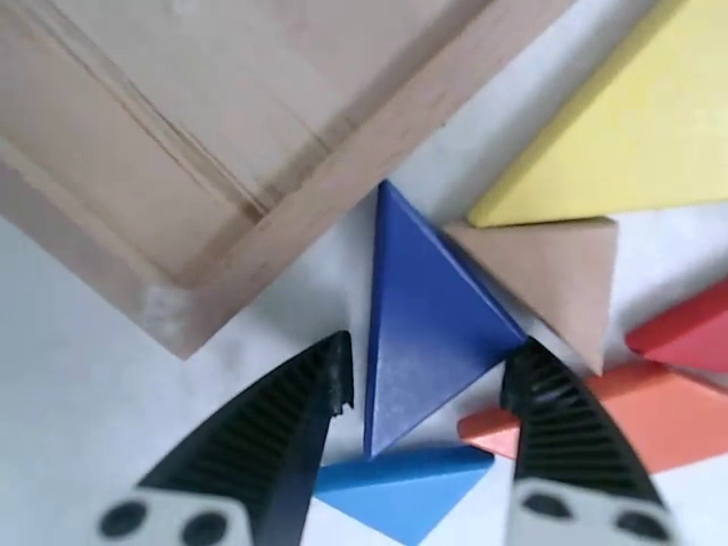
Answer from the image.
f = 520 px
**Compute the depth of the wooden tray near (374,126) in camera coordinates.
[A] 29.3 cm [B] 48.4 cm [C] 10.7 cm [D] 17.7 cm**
C

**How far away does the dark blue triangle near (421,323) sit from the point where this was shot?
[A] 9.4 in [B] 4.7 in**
B

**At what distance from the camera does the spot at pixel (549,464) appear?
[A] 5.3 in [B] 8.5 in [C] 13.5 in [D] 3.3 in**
D

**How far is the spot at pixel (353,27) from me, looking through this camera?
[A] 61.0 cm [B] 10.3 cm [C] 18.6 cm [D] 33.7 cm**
B

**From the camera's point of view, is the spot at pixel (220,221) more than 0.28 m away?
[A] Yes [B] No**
B

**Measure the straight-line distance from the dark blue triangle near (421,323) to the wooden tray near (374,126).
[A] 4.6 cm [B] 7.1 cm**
A

